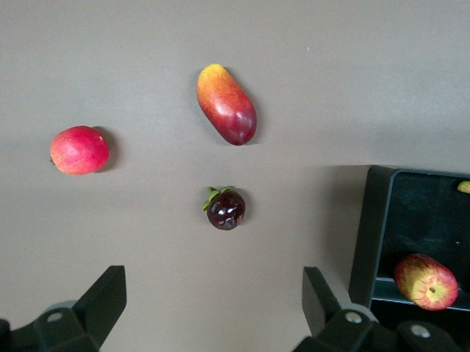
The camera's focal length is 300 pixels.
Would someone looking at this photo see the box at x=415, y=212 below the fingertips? No
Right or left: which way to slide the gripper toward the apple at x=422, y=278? Right
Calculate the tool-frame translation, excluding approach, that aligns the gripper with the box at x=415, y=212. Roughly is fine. Right 29 cm, down 3 cm
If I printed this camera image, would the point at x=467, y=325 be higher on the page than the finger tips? No
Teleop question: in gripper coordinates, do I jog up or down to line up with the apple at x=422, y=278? Down
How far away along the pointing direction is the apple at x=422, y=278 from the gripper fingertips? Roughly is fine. ~24 cm
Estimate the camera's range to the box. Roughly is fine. ~46 cm
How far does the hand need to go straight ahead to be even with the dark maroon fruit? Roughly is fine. ~27 cm
